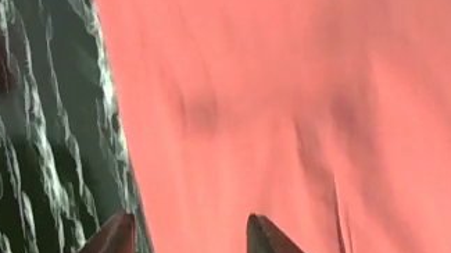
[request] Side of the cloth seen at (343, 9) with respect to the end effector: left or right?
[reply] Right.
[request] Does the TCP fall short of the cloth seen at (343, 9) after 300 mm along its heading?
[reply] No.
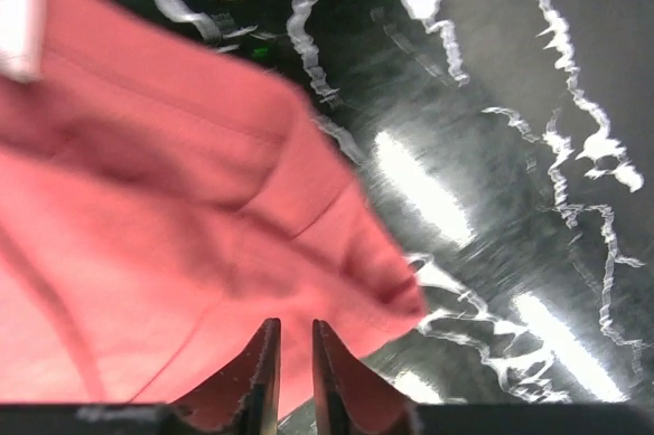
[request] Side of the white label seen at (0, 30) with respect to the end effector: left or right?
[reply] Left.
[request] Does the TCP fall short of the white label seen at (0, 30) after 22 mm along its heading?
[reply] Yes.
